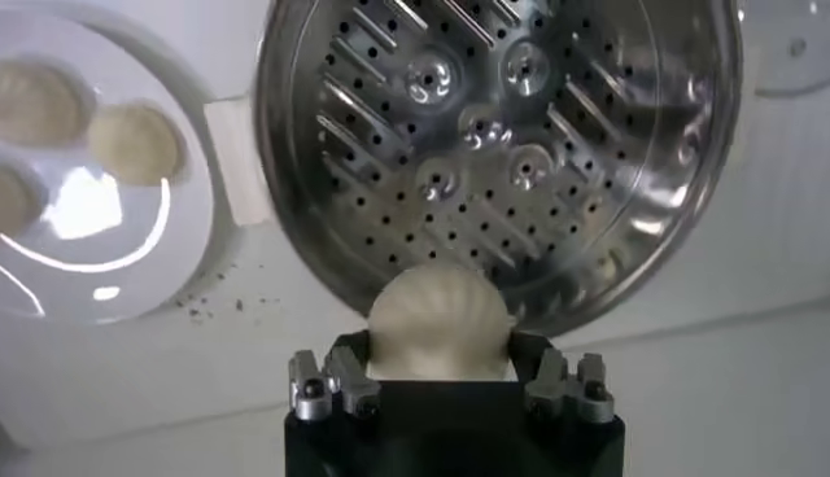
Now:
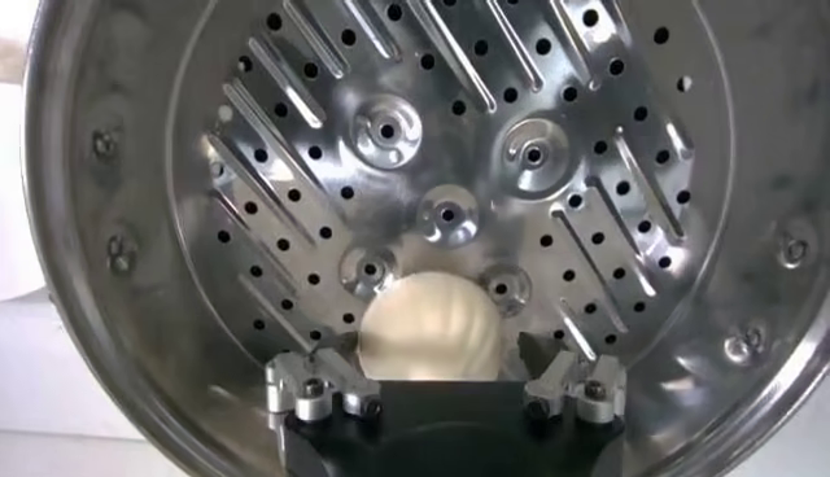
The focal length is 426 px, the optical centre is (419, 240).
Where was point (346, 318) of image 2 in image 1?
[428, 218]
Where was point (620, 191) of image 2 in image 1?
[586, 78]
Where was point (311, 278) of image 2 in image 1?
[399, 195]
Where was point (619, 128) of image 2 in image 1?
[574, 35]
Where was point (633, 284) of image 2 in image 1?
[611, 142]
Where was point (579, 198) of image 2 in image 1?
[561, 92]
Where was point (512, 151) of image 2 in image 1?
[511, 70]
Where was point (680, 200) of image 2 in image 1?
[626, 74]
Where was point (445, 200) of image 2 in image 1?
[475, 116]
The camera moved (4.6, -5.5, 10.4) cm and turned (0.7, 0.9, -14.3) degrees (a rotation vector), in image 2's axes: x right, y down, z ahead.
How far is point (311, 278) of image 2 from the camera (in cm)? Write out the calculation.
Match in image 1: (399, 195)
Lens distortion: small
Corrected for the turn = (399, 195) rotated by (-0.7, -0.9, 14.3) degrees = (403, 196)
Parallax in x = 403 - 311 = 92 px
Pixels from centre = 403 - 419 = -16 px
Depth = (focal length * move right - pixels from centre * move ahead) / parallax = (426 * 4.6 - (-16) * 10.4) / 92 = (1959.6 - (-166.4)) / 92 = 2126 / 92 = 23.1 cm
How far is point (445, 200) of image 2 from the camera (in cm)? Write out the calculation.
Match in image 1: (475, 116)
Lens distortion: small
Corrected for the turn = (475, 116) rotated by (-0.7, -0.9, 14.3) degrees = (496, 139)
Parallax in y = 139 - 200 = -61 px
Pixels from centre = 139 - 240 = -101 px
Depth = (focal length * move down - pixels from centre * move ahead) / parallax = (426 * (-5.5) - (-101) * 10.4) / (-61) = (-2343 - (-1050.4)) / (-61) = -1292.6 / (-61) = 21.2 cm
